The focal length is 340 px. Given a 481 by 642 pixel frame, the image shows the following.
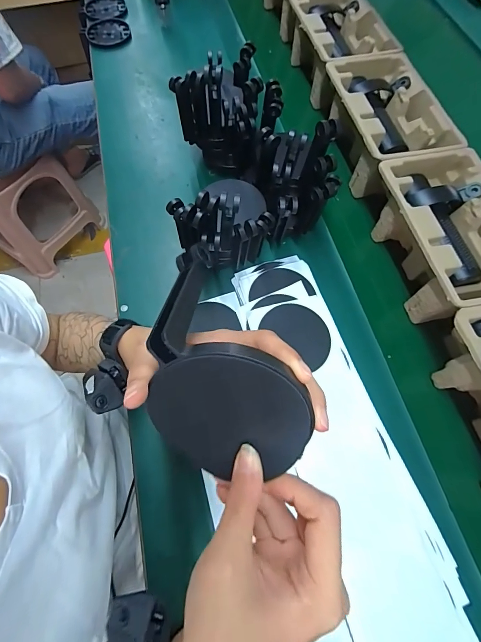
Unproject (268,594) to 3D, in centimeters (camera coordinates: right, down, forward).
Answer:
(1.2, 13.2, 19.2)

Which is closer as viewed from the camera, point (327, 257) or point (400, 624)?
point (400, 624)

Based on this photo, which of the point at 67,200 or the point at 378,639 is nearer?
the point at 378,639

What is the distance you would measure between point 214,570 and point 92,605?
13.3 centimetres

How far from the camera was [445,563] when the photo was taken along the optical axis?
16.40 inches

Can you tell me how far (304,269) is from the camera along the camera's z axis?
0.50m

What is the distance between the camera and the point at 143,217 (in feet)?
1.74

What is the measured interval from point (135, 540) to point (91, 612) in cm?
23.7

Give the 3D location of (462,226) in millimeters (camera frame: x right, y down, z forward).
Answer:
(306, -138, 481)

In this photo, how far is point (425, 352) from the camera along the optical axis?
0.51m

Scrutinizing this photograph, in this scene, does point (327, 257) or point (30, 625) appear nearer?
point (30, 625)

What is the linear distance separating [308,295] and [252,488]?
0.32 metres

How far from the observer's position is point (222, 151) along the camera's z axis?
519mm

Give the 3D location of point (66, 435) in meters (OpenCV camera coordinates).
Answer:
(-0.150, 0.094, 0.292)

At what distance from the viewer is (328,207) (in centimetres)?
59.9

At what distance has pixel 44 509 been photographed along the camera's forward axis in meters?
0.25

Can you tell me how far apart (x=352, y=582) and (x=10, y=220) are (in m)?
1.18

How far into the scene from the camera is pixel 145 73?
0.63 m

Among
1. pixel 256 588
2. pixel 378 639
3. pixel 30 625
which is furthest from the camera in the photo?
pixel 378 639

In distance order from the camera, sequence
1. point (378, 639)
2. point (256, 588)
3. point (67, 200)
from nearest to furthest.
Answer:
1. point (256, 588)
2. point (378, 639)
3. point (67, 200)

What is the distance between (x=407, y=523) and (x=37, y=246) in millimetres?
1248

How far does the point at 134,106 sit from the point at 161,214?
0.29 meters

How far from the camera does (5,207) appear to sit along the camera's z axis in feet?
3.03
